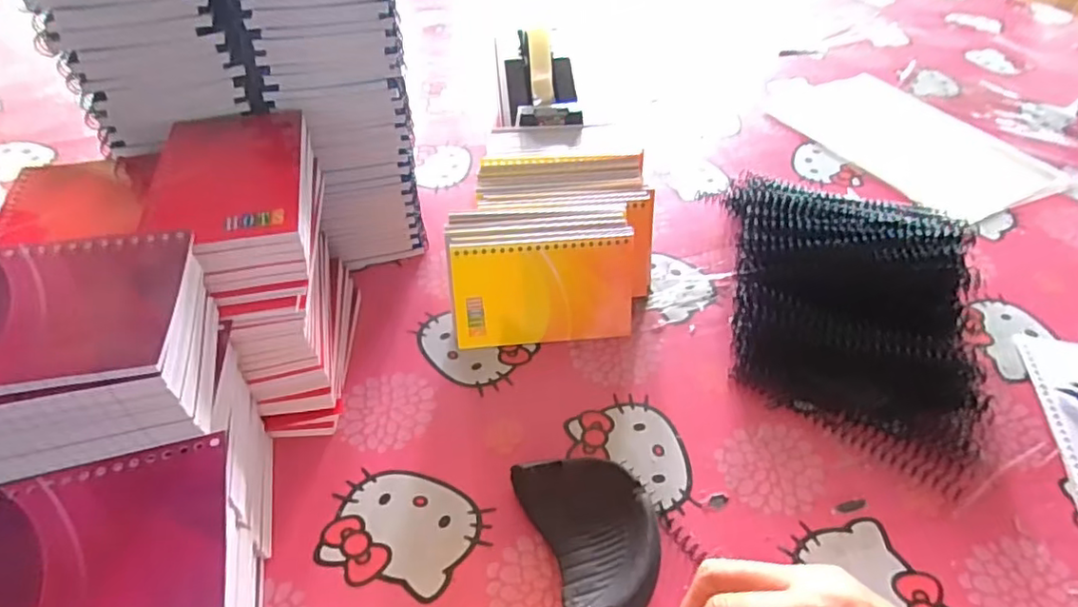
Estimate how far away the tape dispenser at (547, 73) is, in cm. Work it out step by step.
Edges: (540, 28), (540, 125)
Physical size ~ 9.0 cm
Size in pixels = 125 - 28 = 97 px
Focal length ~ 600 px
Distance = focal length * physical size / size in pixels = 600 * 9.0 / 97 = 55.7 cm
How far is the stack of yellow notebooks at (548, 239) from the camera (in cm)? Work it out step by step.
Edges: (446, 250), (651, 250)
Physical size ~ 16.1 cm
Size in pixels = 651 - 446 = 205 px
Distance = focal length * physical size / size in pixels = 600 * 16.1 / 205 = 47.1 cm
